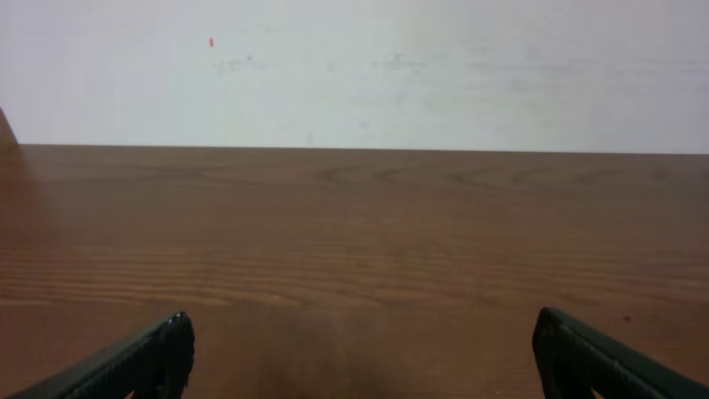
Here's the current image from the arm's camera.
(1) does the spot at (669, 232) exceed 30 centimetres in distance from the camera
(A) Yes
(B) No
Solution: A
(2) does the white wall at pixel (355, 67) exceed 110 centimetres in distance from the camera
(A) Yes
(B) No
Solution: B
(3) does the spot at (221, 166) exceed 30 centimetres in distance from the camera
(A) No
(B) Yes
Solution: B
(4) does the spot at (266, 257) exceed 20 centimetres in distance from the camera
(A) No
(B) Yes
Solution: B
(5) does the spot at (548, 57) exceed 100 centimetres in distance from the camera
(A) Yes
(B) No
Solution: B
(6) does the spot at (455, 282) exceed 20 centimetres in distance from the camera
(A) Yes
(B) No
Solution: A
